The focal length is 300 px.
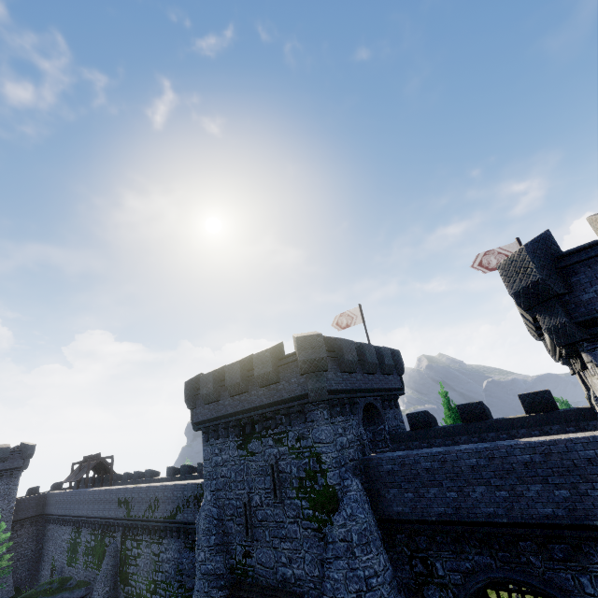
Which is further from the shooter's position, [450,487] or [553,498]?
[450,487]

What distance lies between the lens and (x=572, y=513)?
10266mm

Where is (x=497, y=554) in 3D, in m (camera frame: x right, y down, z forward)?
(7.72, 9.94, 11.62)

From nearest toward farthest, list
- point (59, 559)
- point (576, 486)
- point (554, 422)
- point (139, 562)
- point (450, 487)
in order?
point (576, 486), point (450, 487), point (554, 422), point (139, 562), point (59, 559)

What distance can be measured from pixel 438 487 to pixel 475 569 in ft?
9.90

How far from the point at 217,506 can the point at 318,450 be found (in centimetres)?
820

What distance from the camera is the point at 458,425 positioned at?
52.6 ft

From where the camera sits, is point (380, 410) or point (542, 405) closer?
point (542, 405)

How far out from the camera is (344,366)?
15.9 metres

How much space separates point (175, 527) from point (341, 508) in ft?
59.8

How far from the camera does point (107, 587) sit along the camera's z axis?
27.3 meters

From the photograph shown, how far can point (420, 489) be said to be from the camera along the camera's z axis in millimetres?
13336

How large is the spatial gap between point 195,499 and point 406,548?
15952mm

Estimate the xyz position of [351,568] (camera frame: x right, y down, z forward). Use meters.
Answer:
(2.08, 10.64, 11.80)

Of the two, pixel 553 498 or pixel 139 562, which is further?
pixel 139 562

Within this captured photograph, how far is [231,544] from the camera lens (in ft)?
52.5

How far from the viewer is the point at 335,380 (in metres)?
15.4

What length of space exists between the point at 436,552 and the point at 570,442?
7.26 metres

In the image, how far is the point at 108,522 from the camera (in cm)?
3061

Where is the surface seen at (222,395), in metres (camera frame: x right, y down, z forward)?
(-4.66, 5.91, 18.28)

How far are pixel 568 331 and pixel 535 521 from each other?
7.31m

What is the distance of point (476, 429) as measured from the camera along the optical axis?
15500 millimetres

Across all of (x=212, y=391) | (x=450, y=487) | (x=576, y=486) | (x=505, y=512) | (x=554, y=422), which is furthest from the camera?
(x=212, y=391)
